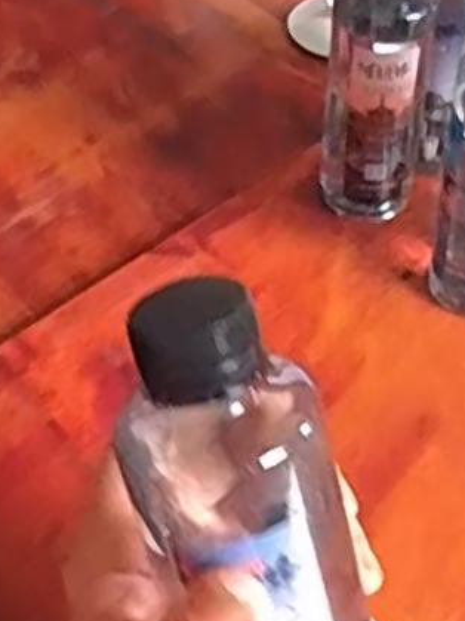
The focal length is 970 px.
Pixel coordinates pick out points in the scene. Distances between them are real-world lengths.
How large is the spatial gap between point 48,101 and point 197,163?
0.128 metres

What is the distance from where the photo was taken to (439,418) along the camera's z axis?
0.491 meters

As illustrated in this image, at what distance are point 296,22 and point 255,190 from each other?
0.632 feet

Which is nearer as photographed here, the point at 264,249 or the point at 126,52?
the point at 264,249

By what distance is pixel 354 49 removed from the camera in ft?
1.559

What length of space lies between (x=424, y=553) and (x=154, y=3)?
47.5 cm

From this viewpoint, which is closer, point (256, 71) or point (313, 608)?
point (313, 608)

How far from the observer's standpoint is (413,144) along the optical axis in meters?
0.551

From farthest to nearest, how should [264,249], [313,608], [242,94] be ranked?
[242,94]
[264,249]
[313,608]

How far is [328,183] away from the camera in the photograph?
1.926 ft

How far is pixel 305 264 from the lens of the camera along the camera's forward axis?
550mm

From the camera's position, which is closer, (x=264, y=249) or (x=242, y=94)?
(x=264, y=249)

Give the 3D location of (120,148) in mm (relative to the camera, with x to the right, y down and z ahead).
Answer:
(-75, -108, 639)

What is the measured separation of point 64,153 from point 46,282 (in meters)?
0.114

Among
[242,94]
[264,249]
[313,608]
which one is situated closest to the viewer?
[313,608]

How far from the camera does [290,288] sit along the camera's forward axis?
1.765ft

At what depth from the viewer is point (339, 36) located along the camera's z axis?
0.488 meters

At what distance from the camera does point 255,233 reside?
563 mm

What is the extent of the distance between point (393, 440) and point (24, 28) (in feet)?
1.408

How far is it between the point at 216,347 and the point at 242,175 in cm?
38.5

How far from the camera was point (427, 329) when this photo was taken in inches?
20.65

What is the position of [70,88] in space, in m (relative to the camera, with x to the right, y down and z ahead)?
(-0.116, -0.158, 0.673)

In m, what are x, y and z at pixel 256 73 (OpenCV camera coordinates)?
(0.018, -0.170, 0.680)
